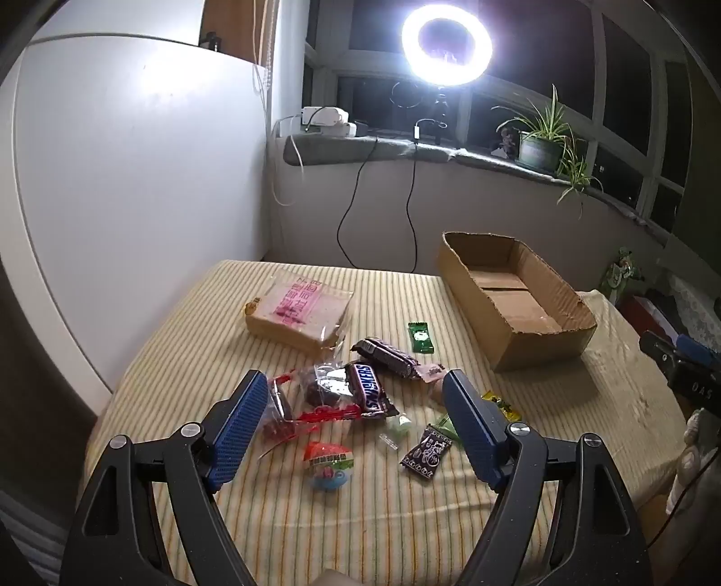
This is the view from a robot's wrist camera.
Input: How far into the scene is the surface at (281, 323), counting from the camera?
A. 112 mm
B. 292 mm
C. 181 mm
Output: B.
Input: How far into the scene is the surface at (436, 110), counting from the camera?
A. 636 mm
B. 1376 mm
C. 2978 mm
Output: A.
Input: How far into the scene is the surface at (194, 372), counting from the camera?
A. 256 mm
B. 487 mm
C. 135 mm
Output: A.
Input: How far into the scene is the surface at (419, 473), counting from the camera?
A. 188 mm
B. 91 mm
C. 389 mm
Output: A.
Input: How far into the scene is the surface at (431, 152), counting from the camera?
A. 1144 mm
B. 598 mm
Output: B.
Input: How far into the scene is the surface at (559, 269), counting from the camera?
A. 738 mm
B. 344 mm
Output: A.
